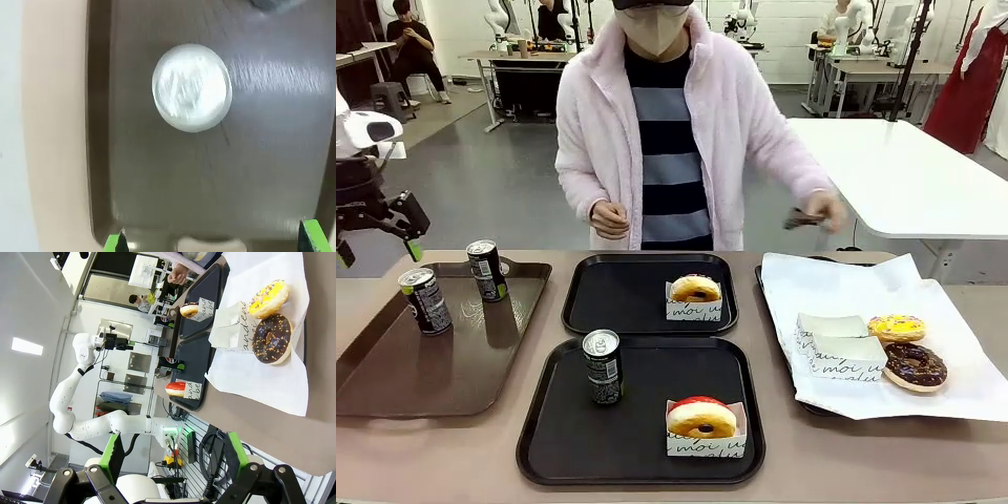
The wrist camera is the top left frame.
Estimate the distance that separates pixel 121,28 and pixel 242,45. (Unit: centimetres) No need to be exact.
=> 13 centimetres
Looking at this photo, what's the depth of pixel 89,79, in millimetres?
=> 304 millimetres
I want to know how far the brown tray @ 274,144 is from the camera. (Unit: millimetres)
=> 327 millimetres
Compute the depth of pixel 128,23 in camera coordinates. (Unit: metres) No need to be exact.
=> 0.31 metres
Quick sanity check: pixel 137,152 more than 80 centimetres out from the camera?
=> no
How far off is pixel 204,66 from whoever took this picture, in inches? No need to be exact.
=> 8 inches
